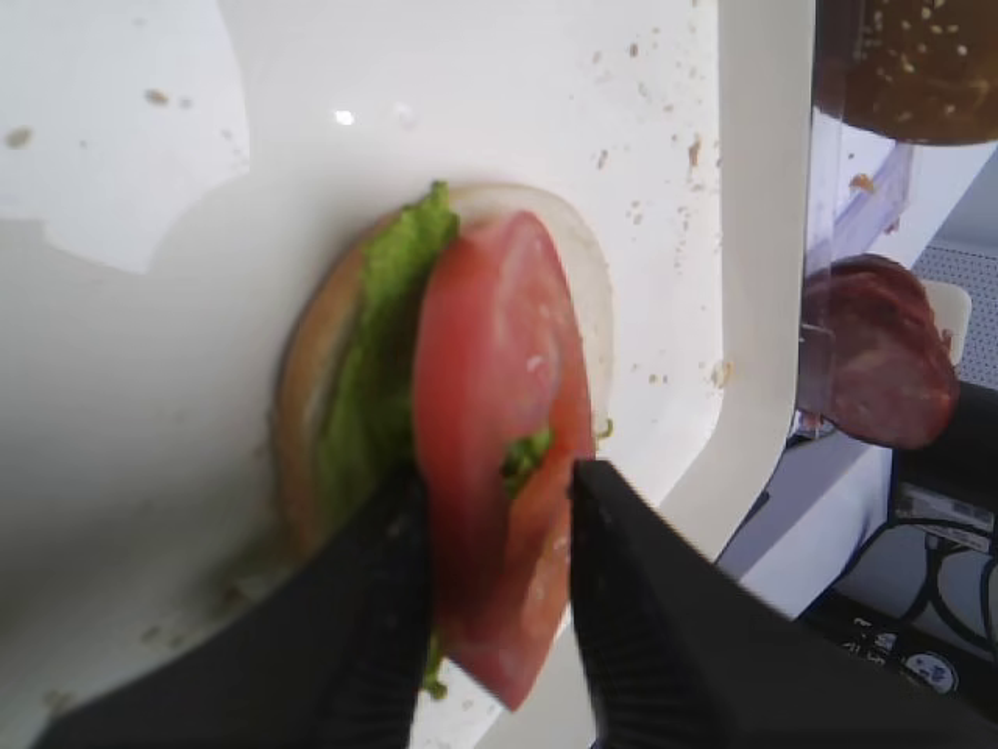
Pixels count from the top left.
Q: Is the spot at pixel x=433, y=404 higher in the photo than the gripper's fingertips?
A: Yes
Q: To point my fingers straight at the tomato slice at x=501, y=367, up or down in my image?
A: Up
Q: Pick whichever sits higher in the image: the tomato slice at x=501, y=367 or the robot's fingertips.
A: The tomato slice at x=501, y=367
